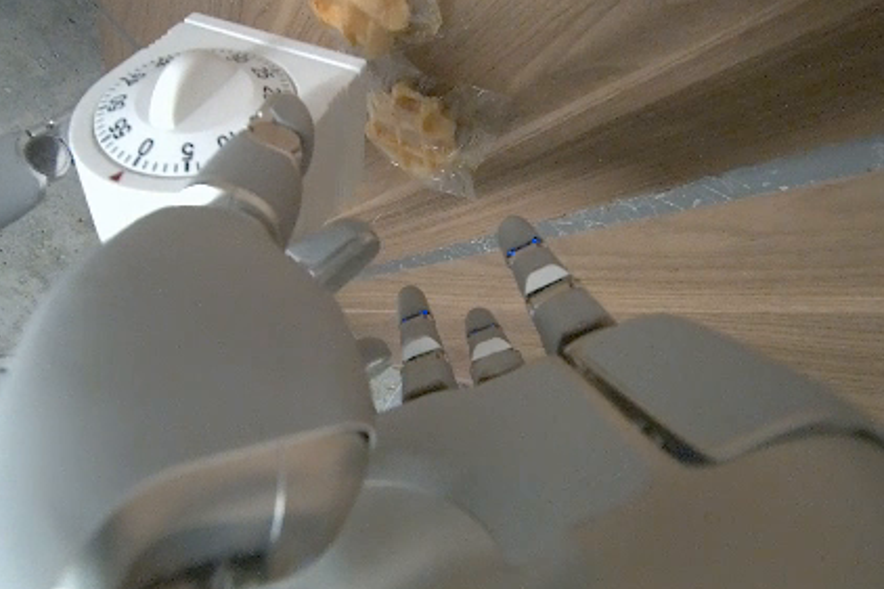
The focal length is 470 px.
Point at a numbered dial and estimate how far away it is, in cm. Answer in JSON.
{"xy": [172, 107], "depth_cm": 13.3}
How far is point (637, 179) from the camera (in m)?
0.30
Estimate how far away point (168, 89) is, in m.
0.13
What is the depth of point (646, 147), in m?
0.28
